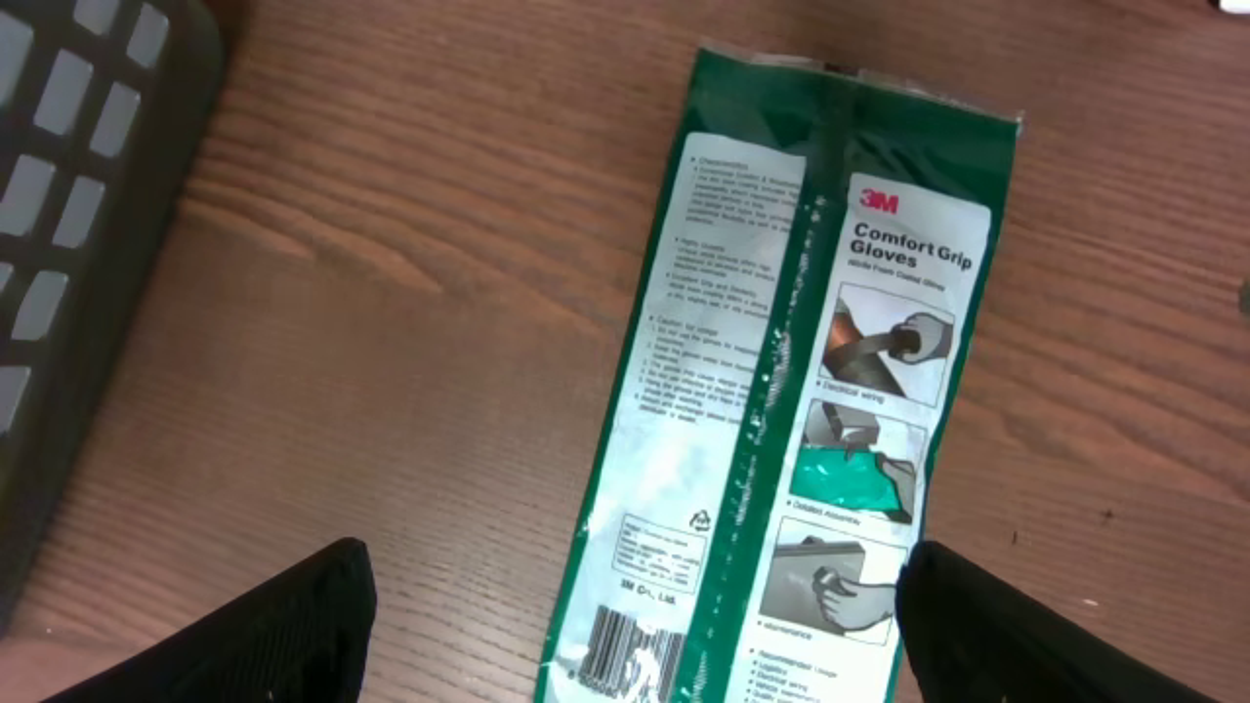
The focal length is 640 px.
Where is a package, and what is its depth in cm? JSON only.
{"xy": [834, 194], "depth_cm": 25.5}
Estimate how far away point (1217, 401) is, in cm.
25.5
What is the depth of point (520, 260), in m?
0.273
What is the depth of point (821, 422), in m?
0.247
